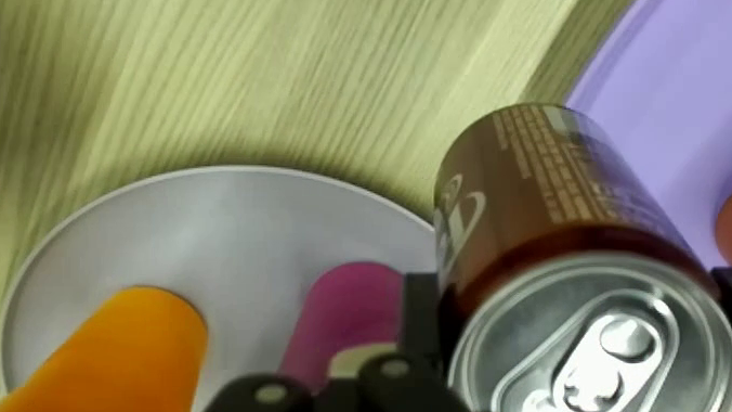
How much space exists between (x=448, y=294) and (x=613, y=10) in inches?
8.52

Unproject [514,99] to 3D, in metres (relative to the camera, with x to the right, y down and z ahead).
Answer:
(0.065, -0.047, 0.344)

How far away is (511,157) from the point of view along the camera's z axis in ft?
0.593

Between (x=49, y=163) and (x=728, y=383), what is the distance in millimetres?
317

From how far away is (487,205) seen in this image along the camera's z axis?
167mm

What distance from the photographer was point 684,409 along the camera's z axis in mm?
144

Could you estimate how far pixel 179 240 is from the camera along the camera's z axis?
1.256 feet

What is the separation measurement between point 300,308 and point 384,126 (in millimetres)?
106

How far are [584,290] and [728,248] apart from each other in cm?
24.0

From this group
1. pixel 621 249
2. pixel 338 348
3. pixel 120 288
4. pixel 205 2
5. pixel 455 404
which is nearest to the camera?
pixel 455 404

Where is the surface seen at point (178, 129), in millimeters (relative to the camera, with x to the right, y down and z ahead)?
(-83, -34, 361)

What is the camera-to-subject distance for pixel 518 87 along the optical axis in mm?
341

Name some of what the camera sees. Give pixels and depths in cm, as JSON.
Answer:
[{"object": "dr pepper can", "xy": [580, 294], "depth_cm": 13.9}]

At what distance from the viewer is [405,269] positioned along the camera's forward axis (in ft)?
1.254

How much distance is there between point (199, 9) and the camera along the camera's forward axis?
1.099 ft

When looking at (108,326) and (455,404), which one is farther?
(108,326)

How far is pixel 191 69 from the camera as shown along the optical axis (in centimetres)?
34.7

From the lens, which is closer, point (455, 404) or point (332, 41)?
point (455, 404)
